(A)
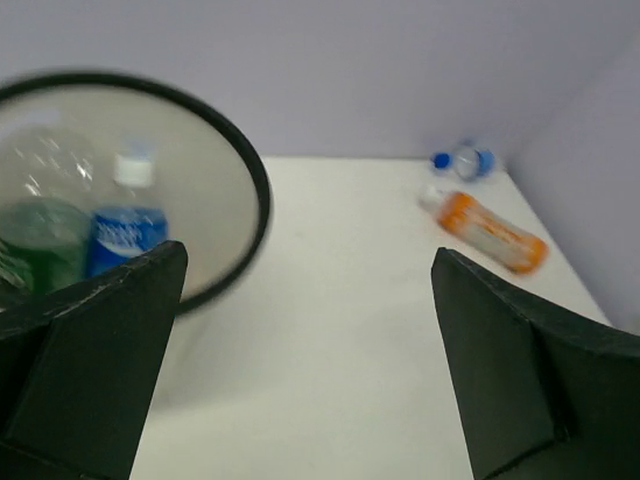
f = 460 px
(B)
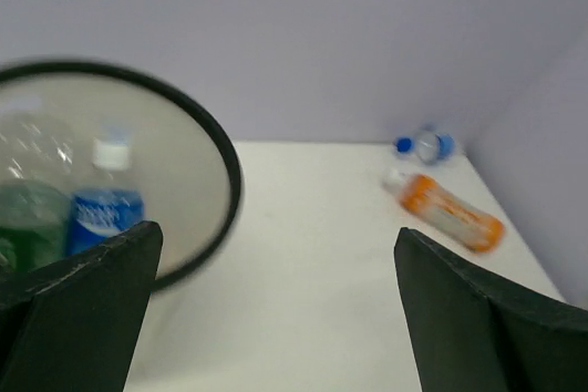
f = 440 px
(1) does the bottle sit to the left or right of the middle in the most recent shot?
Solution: Left
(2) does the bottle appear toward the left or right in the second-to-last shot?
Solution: Left
